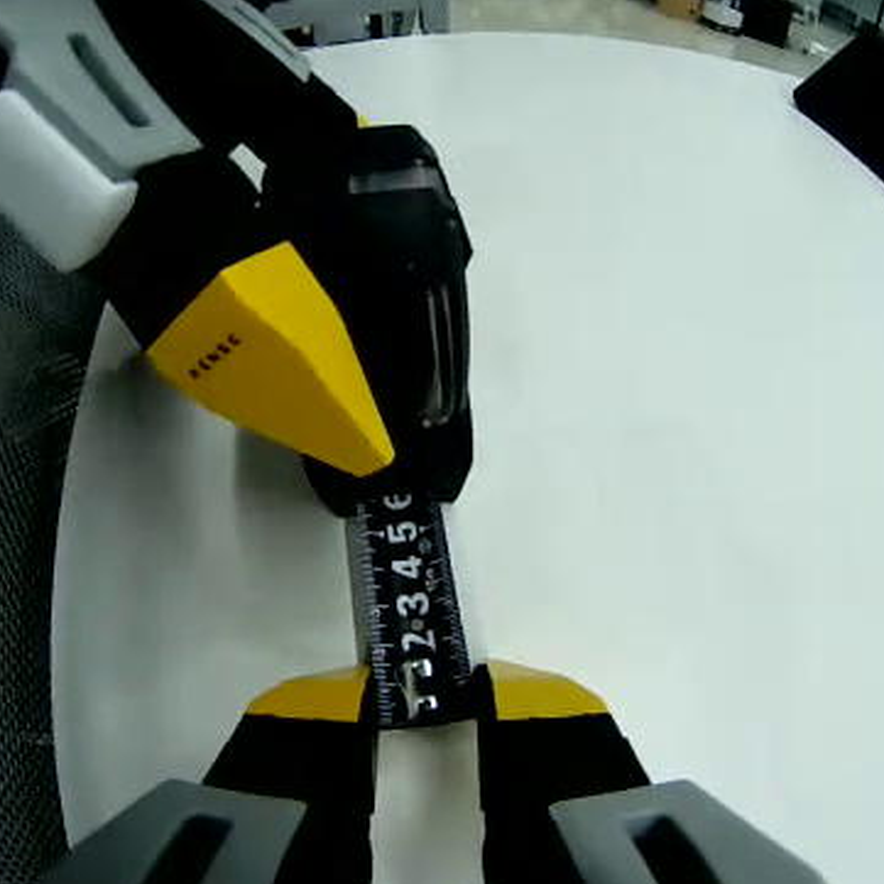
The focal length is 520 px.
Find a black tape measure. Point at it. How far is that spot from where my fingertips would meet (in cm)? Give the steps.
Where the fingertips would meet: at (426, 662), depth ≈ 12.5 cm
Black tape measure: at (405, 591), depth ≈ 12.4 cm
Ahead = object depth − fingertip depth = 12.4 − 12.5 = -0.1 cm
Right of the fingertips ≈ -0.5 cm
Down from the fingertips ≈ -2.0 cm
Distance = √(ahead² + right² + down²) = √((-0.1)² + (-0.5)² + (-2.0)²) = 2.1 cm
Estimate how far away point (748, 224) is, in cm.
21.9
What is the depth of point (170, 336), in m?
0.084
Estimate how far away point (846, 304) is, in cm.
19.0
